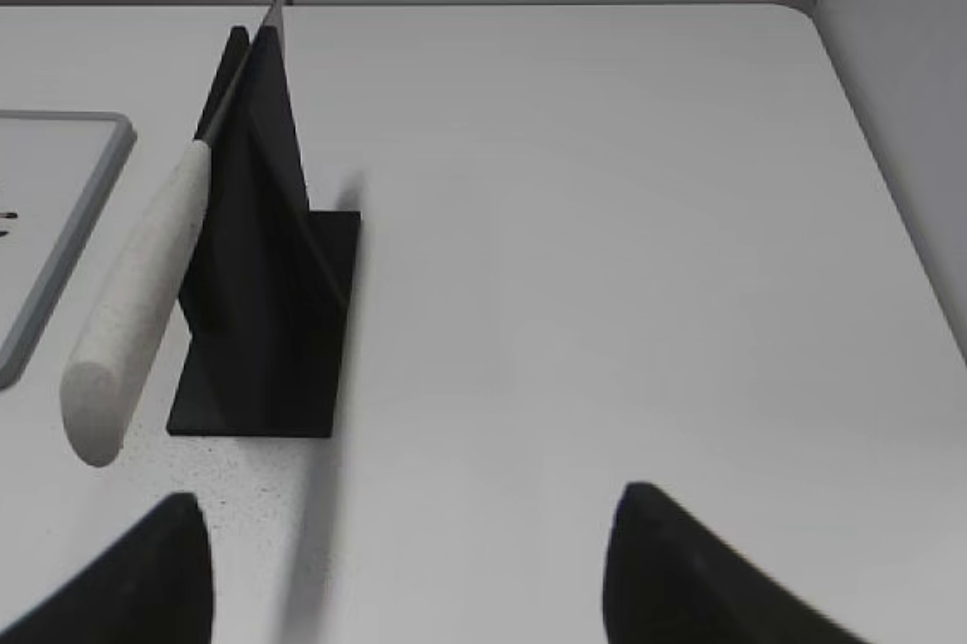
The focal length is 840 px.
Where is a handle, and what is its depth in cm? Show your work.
Location: (139, 297)
Edges: (103, 287), (171, 312)
Apparent span = sqrt((171 - 103)**2 + (312 - 287)**2) = 72 px
Physical span ~ 2.1 cm
Depth = focal length * physical span / apparent span = 840 * 2.1 / 72 = 24.5 cm
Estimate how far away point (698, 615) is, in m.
0.09
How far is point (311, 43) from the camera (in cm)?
60.2
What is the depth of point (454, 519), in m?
0.36
